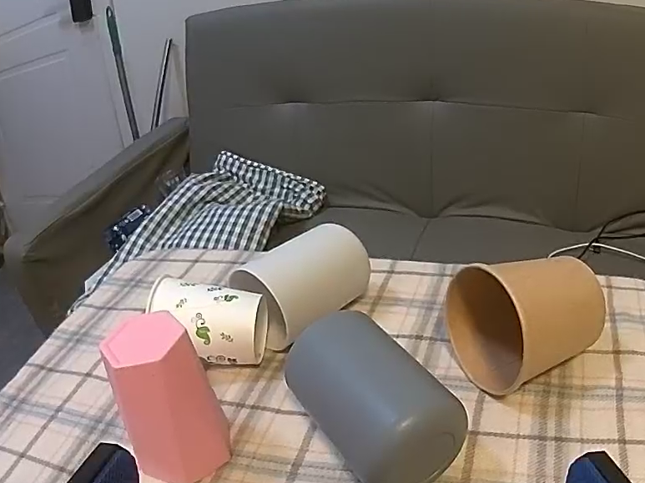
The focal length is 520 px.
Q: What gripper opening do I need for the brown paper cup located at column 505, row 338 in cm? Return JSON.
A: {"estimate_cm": 7.5}
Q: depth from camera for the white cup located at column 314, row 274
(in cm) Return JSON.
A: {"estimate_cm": 38.6}
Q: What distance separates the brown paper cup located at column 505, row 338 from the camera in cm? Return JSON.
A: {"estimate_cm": 37.9}
